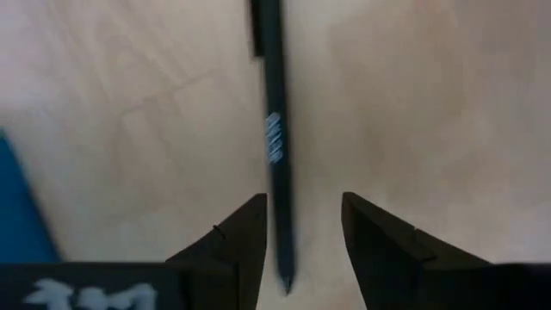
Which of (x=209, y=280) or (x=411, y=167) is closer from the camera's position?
(x=209, y=280)

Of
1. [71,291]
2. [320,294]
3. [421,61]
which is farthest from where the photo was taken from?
[320,294]

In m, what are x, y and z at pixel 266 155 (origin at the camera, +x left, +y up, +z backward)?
(0.004, 0.000, -0.118)

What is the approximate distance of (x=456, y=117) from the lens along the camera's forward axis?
10.9 cm

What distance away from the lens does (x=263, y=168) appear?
119 millimetres

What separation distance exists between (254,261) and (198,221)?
0.189 ft

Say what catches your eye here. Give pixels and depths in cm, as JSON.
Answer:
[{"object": "slim black pen", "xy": [275, 129], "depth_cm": 11.3}]

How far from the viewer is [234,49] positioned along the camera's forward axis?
110 millimetres

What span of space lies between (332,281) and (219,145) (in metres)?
0.080

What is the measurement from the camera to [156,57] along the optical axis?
0.371 ft

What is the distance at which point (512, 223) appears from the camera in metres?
0.116

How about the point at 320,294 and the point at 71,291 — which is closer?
the point at 71,291

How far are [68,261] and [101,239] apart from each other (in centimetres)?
2.0

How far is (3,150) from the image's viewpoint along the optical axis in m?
0.121

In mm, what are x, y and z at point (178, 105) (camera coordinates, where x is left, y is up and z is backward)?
(41, 21, -116)

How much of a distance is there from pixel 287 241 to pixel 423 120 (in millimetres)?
76

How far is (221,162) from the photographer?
0.393ft

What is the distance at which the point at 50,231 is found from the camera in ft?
0.430
